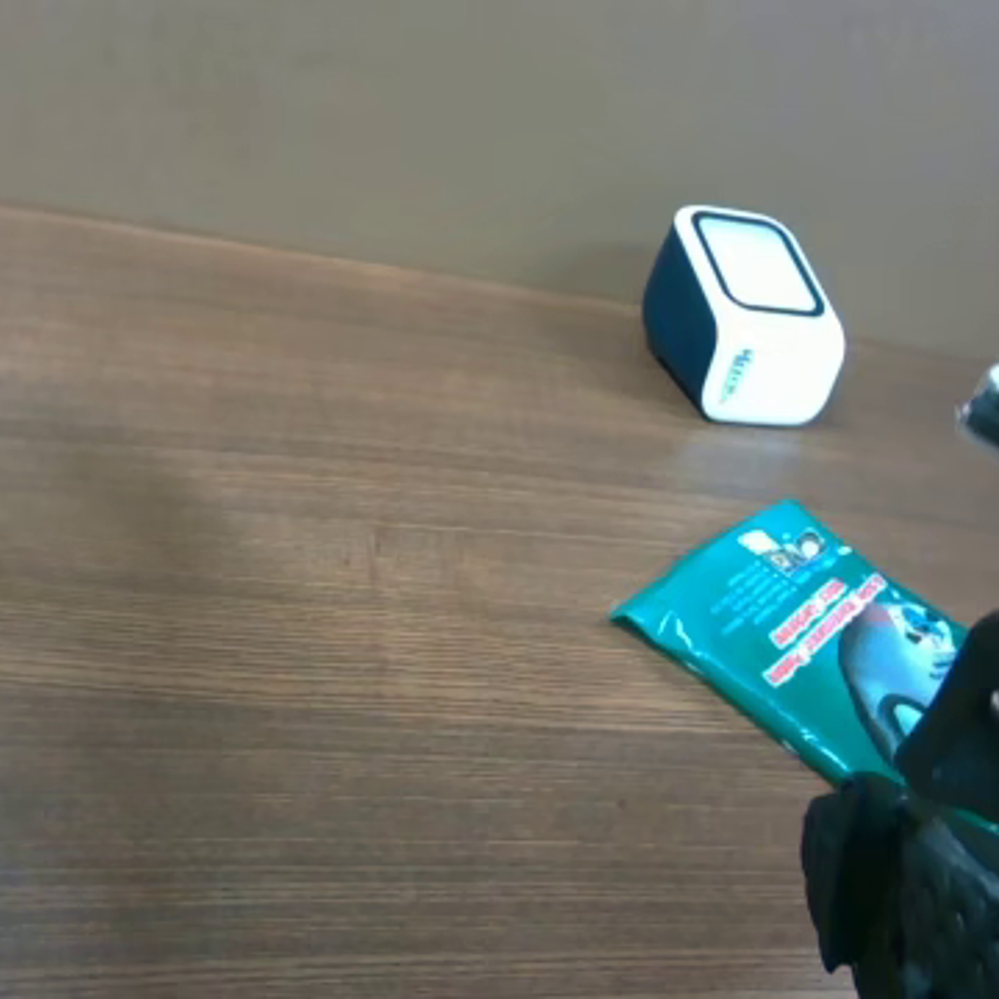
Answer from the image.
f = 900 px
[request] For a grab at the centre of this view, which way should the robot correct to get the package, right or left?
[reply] right
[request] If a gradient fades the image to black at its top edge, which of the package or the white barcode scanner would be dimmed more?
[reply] the white barcode scanner
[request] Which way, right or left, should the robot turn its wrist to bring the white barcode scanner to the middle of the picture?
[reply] right
